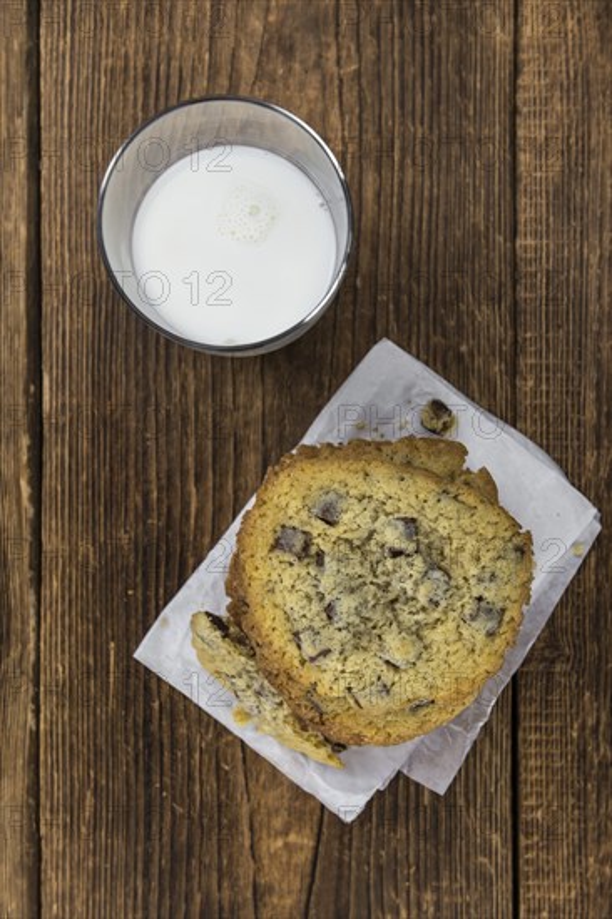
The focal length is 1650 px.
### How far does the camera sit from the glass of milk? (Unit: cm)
I'd say 50.0 cm.

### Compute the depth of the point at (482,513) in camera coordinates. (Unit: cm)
49.2 cm, roughly.

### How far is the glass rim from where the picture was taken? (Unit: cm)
49.6 cm or so.

